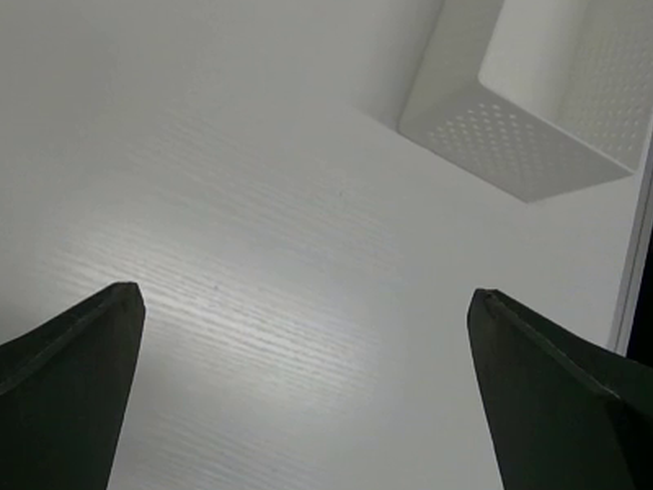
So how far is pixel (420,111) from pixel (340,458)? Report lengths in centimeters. About 22.5 centimeters.
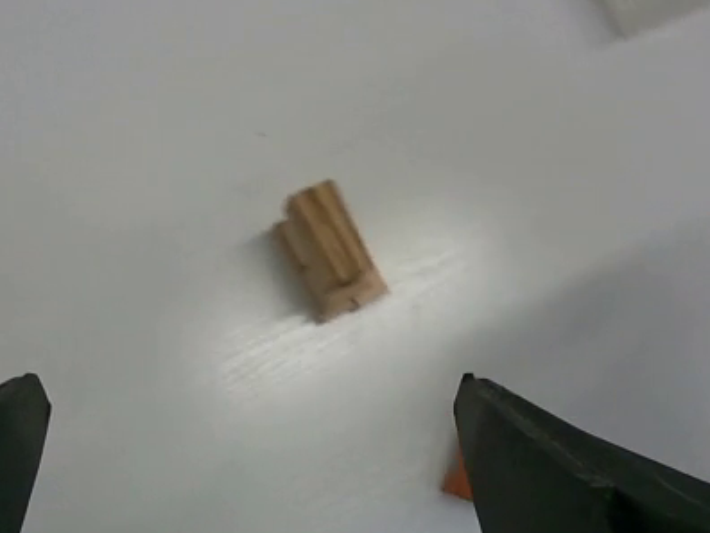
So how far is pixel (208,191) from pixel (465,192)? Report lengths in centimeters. About 18.8 centimeters.
